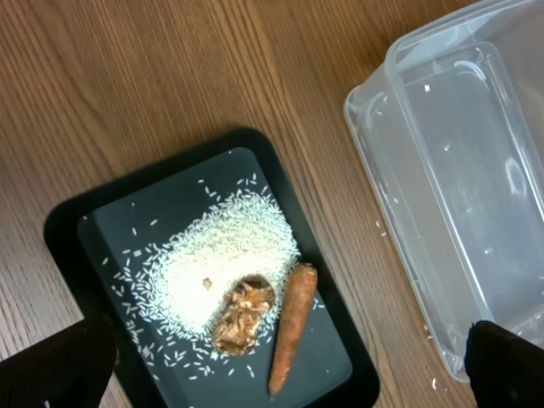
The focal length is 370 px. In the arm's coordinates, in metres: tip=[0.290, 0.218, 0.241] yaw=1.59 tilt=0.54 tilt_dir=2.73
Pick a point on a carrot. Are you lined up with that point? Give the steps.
Carrot: at (303, 278)
Spot straight below the gripper: (226, 250)
Gap right in the picture ≈ 0.066 m
Gap up in the picture ≈ -0.023 m
Picture right, in the arm's axes = (cos(yaw), sin(yaw)) = (cos(1.59), sin(1.59)) = (-0.019, 1.000)
Picture up, in the arm's axes = (-sin(yaw), cos(yaw)) = (-1.000, -0.019)
Move = gap right × picture right + gap up × picture up = 0.066 × (-0.019, 1.000) + (-0.023) × (-1.000, -0.019) = (0.022, 0.066) m
Target = tip + move = (0.290, 0.218) + (0.022, 0.066) = (0.312, 0.284) m
Length of the move = √(0.022² + 0.066²) = 0.070 m
Lined up (within 0.02 m)? 0.070 ≥ 0.02, so no
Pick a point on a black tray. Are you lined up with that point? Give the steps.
Black tray: at (91, 224)
Spot straight below the gripper: (226, 250)
Gap right in the picture ≈ -0.114 m
Gap up in the picture ≈ 0.023 m
Picture right, in the arm's axes = (cos(yaw), sin(yaw)) = (cos(1.59), sin(1.59)) = (-0.019, 1.000)
Picture up, in the arm's axes = (-sin(yaw), cos(yaw)) = (-1.000, -0.019)
Move = gap right × picture right + gap up × picture up = -0.114 × (-0.019, 1.000) + 0.023 × (-1.000, -0.019) = (-0.021, -0.114) m
Target = tip + move = (0.290, 0.218) + (-0.021, -0.114) = (0.269, 0.104) m
Length of the move = √((-0.021)² + (-0.114)²) = 0.116 m
Lined up (within 0.02 m)? 0.116 ≥ 0.02, so no
